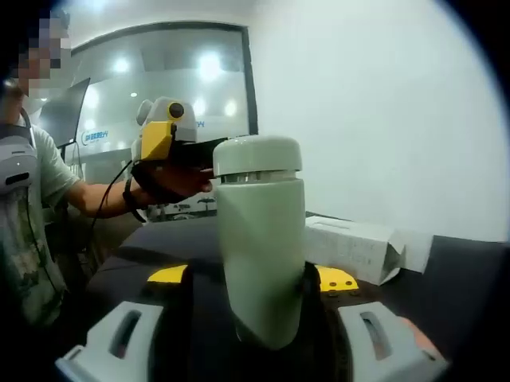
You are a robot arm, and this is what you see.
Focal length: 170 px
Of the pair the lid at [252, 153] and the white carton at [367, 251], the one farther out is the white carton.
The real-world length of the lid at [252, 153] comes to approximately 5.4 centimeters.
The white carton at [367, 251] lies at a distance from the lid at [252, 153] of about 19.7 centimeters.
